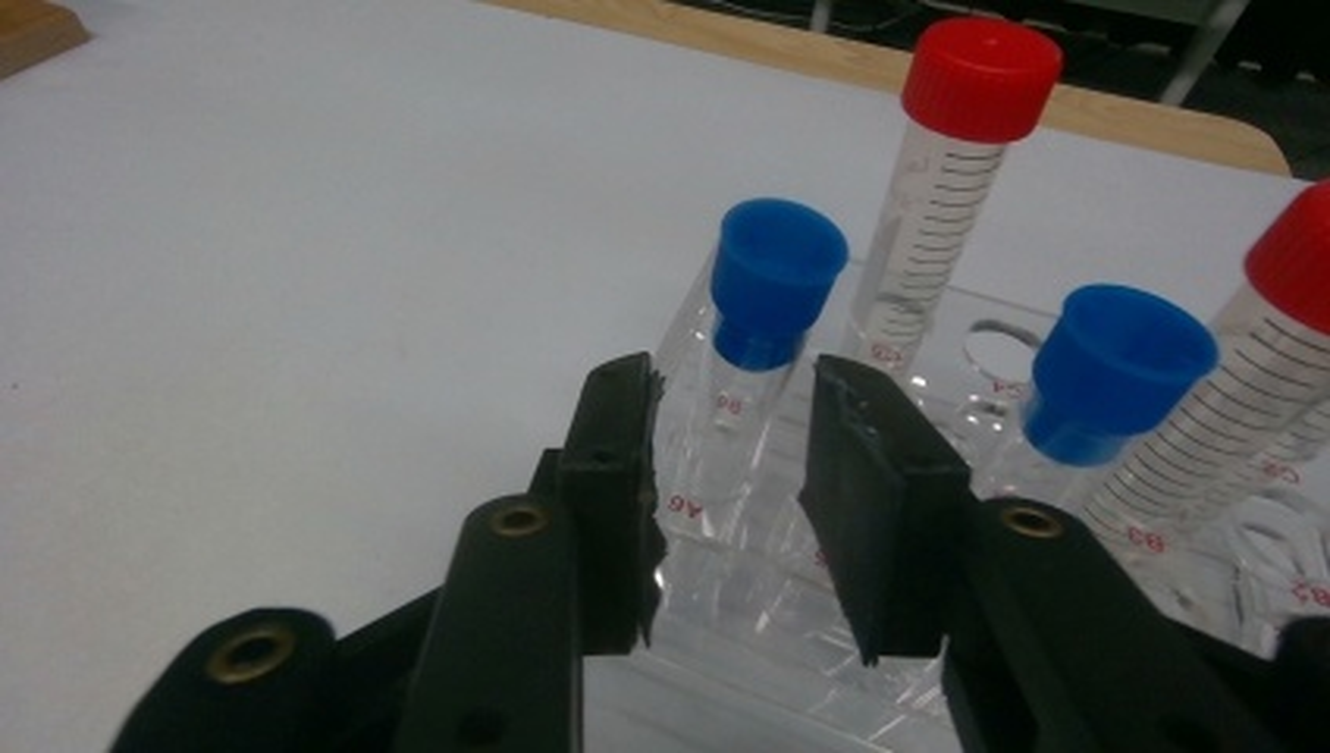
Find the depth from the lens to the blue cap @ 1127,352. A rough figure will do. The depth is 0.08 m.
